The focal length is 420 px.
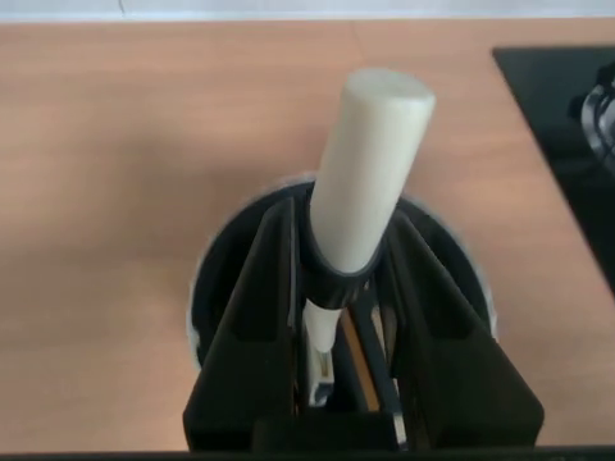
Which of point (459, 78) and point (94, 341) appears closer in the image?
point (94, 341)

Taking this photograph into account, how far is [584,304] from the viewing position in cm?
39.9

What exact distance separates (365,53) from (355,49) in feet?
0.050

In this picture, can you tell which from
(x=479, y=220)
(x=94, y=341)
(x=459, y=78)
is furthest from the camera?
(x=459, y=78)

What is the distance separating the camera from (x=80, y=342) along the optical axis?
36.4 centimetres

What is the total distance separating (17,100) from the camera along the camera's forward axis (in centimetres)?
47.8

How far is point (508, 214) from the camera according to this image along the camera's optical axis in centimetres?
45.1

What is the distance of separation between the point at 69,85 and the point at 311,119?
0.297 metres

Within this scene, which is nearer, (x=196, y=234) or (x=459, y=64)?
(x=196, y=234)

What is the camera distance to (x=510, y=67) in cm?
55.6

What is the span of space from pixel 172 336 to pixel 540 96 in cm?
51.4

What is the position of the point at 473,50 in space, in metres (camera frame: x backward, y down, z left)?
(-0.578, -0.250, -0.231)

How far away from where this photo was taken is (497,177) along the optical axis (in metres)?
0.473

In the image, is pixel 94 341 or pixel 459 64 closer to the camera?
pixel 94 341

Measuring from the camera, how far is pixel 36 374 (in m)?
0.346

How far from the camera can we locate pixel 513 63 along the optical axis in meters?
0.560

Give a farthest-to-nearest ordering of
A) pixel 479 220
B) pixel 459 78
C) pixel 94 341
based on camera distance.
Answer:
pixel 459 78, pixel 479 220, pixel 94 341

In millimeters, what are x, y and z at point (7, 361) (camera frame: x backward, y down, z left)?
(-347, 112, 255)

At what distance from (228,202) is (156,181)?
8.2 cm

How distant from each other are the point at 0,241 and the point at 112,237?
0.333ft

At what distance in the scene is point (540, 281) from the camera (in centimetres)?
41.2

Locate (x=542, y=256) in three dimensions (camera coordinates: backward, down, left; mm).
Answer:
(-424, 27, -241)

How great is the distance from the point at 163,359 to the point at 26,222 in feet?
0.652
